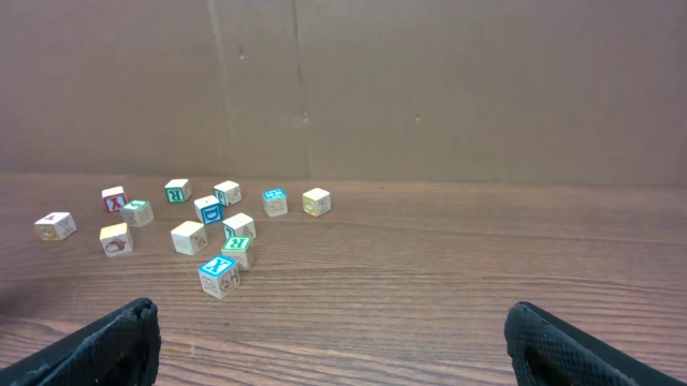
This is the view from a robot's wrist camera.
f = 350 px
[INFO] the surface at (378, 343) distance from lens: 311mm
[INFO] depth at the surface at (34, 213): 569mm
[INFO] the surface at (282, 330) / the surface at (378, 343) distance: 90mm
[INFO] extra camera distance the surface at (240, 102) compared to the surface at (106, 254): 168mm
[INFO] depth excess of the surface at (30, 284) over the surface at (282, 330): 77mm
[INFO] distance from camera to the surface at (404, 165): 616mm
